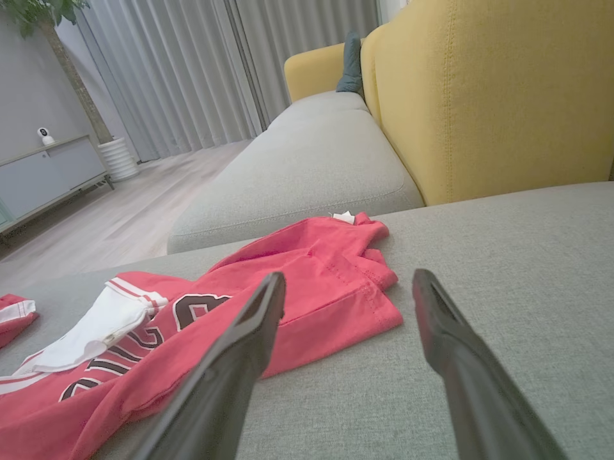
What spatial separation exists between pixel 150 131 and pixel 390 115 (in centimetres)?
364.8

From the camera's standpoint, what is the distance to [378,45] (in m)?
1.222

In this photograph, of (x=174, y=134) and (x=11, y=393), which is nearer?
(x=11, y=393)

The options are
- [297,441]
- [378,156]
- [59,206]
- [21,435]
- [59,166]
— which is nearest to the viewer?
[297,441]

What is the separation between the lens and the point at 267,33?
133.08 inches

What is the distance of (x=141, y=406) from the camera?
0.215 m

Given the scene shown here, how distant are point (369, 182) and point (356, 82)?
1828 mm

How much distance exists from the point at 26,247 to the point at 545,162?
2698mm

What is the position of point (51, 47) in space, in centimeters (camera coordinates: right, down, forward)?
(-218.4, -156.3, 296.8)

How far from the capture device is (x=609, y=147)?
0.463 metres

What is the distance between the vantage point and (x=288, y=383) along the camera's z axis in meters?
0.218

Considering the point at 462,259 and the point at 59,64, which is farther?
the point at 59,64

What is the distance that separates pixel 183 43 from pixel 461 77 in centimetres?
376.9

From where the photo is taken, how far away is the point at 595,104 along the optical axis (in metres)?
0.432

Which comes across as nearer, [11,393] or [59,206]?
[11,393]

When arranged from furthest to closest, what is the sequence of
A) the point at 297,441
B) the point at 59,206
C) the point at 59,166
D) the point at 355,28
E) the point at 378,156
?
the point at 355,28, the point at 59,206, the point at 59,166, the point at 378,156, the point at 297,441

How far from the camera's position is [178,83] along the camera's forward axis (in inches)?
144.40

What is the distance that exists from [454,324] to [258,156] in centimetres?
98.0

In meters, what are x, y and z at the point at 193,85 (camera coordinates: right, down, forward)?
(-1.209, -1.546, 3.660)

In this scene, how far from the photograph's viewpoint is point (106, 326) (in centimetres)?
34.0

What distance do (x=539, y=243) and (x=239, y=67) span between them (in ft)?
12.305

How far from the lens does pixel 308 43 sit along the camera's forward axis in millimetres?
3373

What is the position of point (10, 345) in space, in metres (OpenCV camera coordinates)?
(-0.340, 0.133, 0.377)
